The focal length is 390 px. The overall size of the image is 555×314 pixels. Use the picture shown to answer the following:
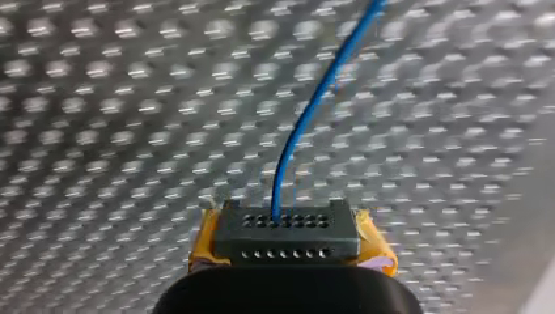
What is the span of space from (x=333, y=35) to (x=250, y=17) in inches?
1.50

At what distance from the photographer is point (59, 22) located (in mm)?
178

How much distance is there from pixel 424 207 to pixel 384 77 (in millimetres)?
94

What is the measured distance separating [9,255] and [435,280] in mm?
306

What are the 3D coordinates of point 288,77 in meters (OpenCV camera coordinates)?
(0.005, -0.044, 0.193)

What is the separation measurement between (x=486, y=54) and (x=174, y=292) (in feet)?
0.579

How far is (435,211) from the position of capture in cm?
24.6

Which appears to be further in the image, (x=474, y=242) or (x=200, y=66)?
(x=474, y=242)

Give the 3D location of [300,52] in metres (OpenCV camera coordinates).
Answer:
(0.010, -0.054, 0.185)

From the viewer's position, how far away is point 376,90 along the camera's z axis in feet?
0.645

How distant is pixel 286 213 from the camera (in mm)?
121

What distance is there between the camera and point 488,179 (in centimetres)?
23.0

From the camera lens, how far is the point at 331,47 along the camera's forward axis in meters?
0.183

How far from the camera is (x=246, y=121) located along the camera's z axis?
0.683ft

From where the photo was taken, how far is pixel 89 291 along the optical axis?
0.997ft

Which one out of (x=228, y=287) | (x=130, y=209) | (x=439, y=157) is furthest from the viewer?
(x=130, y=209)

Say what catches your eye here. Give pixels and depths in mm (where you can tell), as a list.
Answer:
- black block (288, 232): 113 mm
- cable (308, 111)

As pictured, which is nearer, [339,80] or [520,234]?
[339,80]
